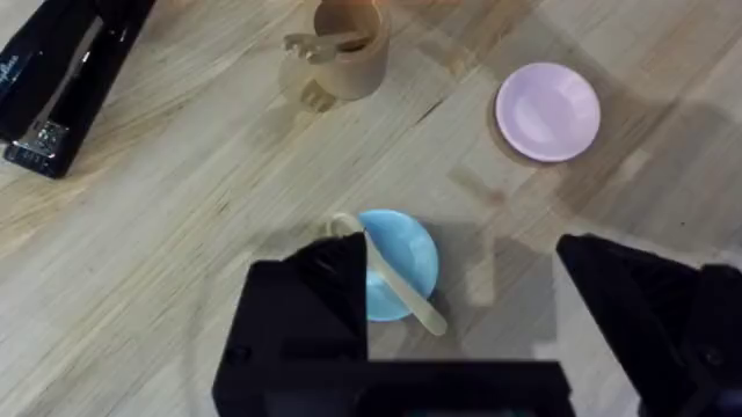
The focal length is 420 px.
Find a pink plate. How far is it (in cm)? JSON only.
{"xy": [546, 112], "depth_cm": 32.8}
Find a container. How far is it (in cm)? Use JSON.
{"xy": [353, 58], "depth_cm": 27.6}
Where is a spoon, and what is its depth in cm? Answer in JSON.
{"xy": [392, 282], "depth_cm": 28.9}
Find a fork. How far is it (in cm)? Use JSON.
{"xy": [310, 46], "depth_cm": 27.7}
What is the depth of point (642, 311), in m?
0.153
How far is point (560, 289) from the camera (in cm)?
31.0
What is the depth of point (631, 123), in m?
0.333
